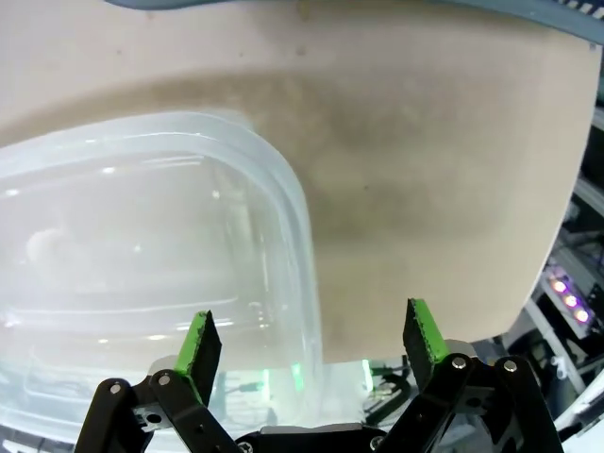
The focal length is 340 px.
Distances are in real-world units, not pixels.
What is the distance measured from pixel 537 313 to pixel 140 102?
5.521ft

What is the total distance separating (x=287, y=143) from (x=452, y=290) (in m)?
0.181

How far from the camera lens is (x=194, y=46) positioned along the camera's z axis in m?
0.148

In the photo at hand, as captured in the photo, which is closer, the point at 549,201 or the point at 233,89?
the point at 233,89

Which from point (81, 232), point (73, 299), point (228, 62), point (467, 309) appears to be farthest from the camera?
point (467, 309)

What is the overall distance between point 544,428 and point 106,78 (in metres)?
0.231

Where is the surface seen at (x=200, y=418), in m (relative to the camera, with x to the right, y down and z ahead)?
(-0.026, 0.048, 0.077)

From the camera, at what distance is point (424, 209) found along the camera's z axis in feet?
0.705

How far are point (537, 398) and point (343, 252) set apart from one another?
164 millimetres

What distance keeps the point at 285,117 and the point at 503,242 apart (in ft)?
0.630

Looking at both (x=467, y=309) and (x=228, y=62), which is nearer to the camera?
(x=228, y=62)

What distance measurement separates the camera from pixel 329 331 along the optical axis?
271 millimetres

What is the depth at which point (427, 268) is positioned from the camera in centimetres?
24.4

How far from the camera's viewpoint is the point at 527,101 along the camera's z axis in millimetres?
176

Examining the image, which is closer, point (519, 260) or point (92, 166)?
point (92, 166)

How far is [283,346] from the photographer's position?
277 millimetres

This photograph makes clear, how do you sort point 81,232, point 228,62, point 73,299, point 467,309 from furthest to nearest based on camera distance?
point 467,309, point 73,299, point 81,232, point 228,62

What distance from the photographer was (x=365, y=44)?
0.156m

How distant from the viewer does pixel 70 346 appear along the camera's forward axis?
0.855 feet

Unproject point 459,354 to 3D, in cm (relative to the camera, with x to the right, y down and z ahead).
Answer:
(5.0, 3.9, 9.7)

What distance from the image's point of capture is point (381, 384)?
0.466 metres

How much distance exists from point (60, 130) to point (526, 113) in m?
0.290

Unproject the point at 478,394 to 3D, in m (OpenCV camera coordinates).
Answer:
(0.053, 0.048, 0.085)
